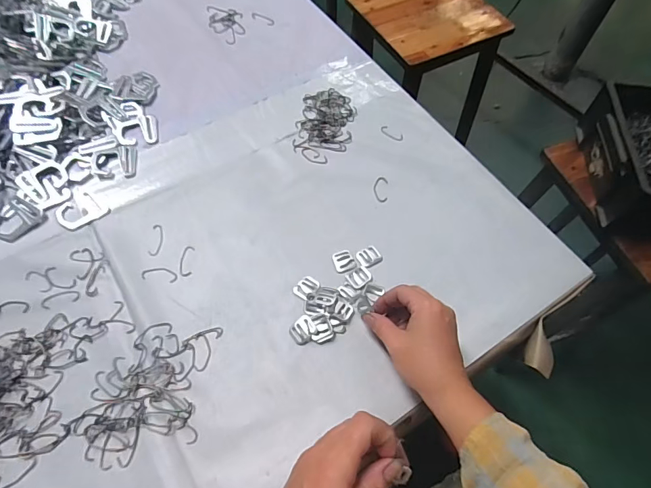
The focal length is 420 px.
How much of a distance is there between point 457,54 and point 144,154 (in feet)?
2.470

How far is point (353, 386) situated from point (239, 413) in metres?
0.112

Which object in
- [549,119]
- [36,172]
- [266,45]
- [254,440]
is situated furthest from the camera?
[549,119]

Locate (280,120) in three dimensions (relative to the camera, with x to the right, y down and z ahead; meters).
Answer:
(-0.062, -0.171, 0.581)

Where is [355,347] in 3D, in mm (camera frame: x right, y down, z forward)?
(31, 108, 432)

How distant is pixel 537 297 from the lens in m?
0.458

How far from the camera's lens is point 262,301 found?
17.93 inches

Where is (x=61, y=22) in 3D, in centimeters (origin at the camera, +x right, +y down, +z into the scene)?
(-39.7, -33.3, 64.7)

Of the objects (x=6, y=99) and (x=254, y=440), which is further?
(x=6, y=99)

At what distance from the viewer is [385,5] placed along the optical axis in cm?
98.4

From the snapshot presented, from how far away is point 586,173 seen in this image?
29.13 inches

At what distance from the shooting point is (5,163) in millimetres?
526

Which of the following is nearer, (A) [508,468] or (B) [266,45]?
(A) [508,468]

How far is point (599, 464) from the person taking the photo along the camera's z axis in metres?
1.111

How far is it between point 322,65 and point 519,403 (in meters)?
1.050

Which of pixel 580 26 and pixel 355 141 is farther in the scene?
pixel 580 26

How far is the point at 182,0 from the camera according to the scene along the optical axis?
0.719m

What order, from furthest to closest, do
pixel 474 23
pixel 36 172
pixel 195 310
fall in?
pixel 474 23 → pixel 36 172 → pixel 195 310

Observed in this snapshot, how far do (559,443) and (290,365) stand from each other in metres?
1.088

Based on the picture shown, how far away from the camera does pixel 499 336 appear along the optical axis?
0.432m

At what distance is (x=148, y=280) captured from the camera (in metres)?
0.469

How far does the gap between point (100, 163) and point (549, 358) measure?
58.1cm

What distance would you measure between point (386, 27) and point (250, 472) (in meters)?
0.923
